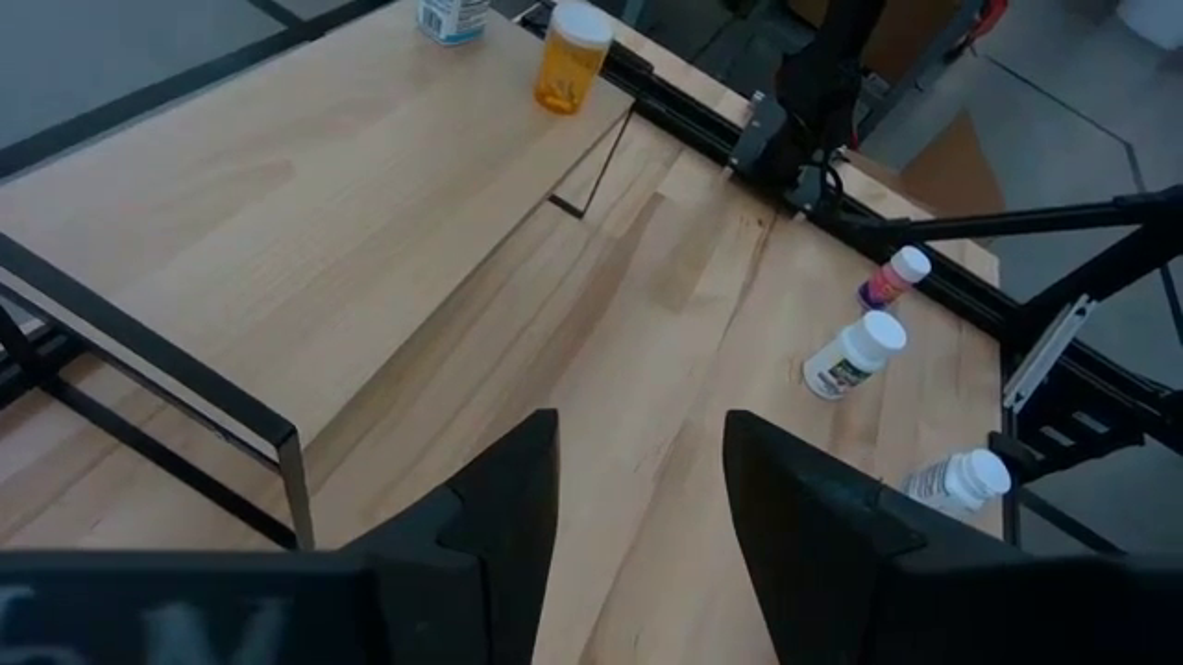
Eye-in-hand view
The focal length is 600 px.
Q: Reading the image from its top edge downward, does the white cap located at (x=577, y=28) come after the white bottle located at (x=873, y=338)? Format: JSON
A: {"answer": "no"}
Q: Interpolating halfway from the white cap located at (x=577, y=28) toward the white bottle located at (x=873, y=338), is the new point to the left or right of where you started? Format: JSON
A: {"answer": "right"}
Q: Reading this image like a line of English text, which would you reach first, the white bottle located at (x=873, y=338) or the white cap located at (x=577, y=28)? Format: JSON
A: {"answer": "the white cap"}
